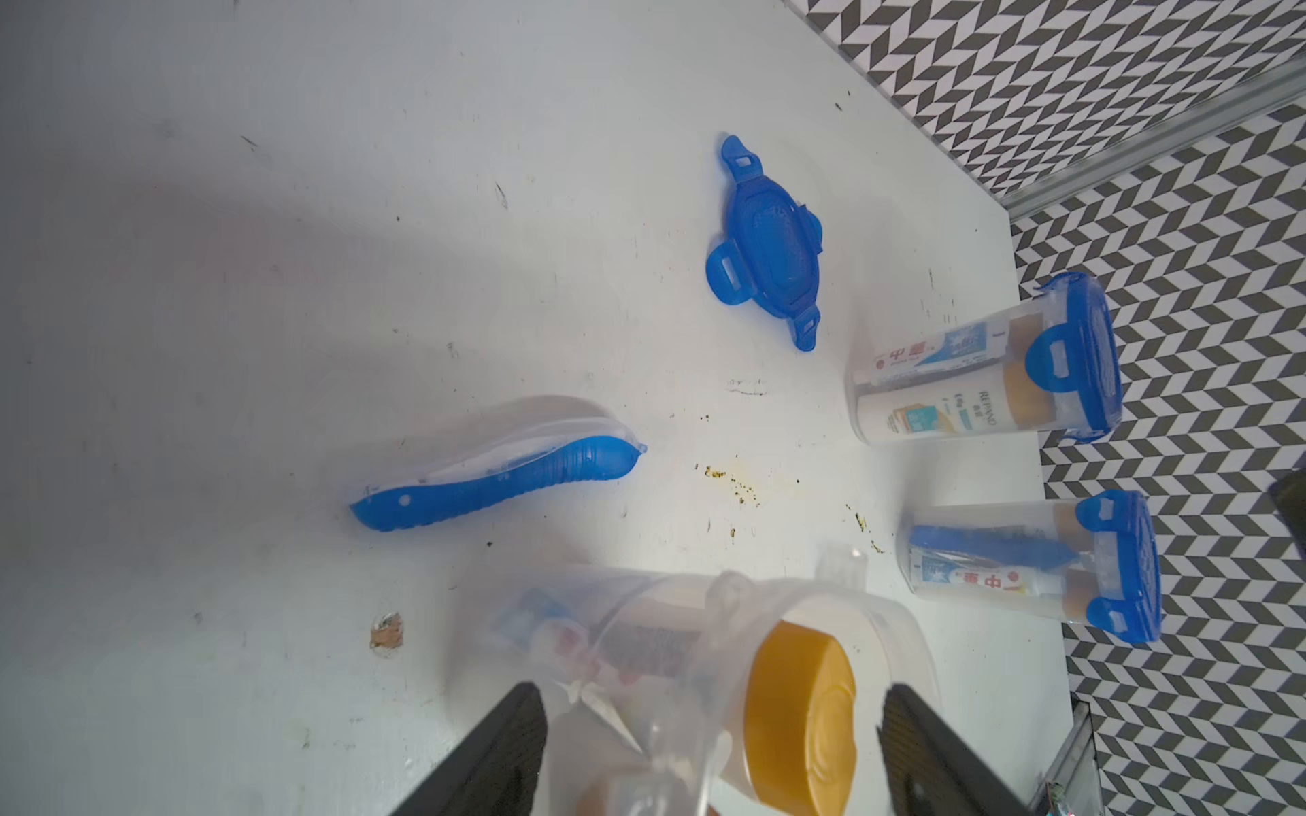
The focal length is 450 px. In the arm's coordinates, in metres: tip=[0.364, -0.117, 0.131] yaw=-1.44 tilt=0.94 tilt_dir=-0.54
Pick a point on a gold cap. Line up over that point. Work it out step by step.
Gold cap: at (798, 712)
Going straight down, the gripper lands at: (506, 623)
Offset right in the picture ≈ 0.022 m
Offset up in the picture ≈ -0.005 m
Picture right, in the arm's axes = (cos(yaw), sin(yaw)) = (cos(-1.44), sin(-1.44)) = (0.130, -0.991)
Picture up, in the arm's axes = (-sin(yaw), cos(yaw)) = (0.991, 0.130)
Move = offset right × picture right + offset up × picture up = 0.022 × (0.130, -0.991) + (-0.005) × (0.991, 0.130) = (-0.002, -0.022) m
Target = tip + move = (0.364, -0.117) + (-0.002, -0.022) = (0.362, -0.139) m
Distance to move = √((-0.002)² + (-0.022)²) = 0.022 m
Lined up to begin with (within 0.02 m)? 0.022 ≥ 0.02, so no
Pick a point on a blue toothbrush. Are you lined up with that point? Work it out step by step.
Blue toothbrush: at (494, 478)
Going straight down, the gripper lands at: (506, 623)
Offset right in the picture ≈ -0.012 m
Offset up in the picture ≈ 0.051 m
Picture right, in the arm's axes = (cos(yaw), sin(yaw)) = (cos(-1.44), sin(-1.44)) = (0.130, -0.991)
Picture up, in the arm's axes = (-sin(yaw), cos(yaw)) = (0.991, 0.130)
Move = offset right × picture right + offset up × picture up = -0.012 × (0.130, -0.991) + 0.051 × (0.991, 0.130) = (0.049, 0.019) m
Target = tip + move = (0.364, -0.117) + (0.049, 0.019) = (0.413, -0.098) m
Distance to move = √(0.049² + 0.019²) = 0.053 m
Lined up (within 0.02 m)? 0.053 ≥ 0.02, so no
